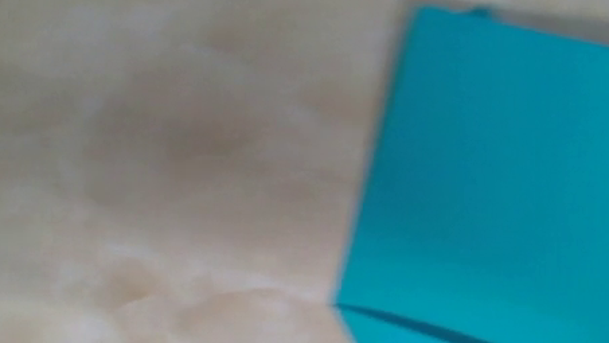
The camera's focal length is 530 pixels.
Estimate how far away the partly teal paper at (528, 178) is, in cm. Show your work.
True size ≈ 10.6 cm
Edge pixels: (484, 342), (566, 40)
Apparent size = √((566 − 484)² + (342 − 40)²) = 313 px
Distance = focal length × true size ÷ apparent size = 530 × 10.6 ÷ 313 = 17.9 cm
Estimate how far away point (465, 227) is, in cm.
17.7
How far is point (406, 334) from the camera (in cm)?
17.7
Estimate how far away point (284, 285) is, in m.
0.17
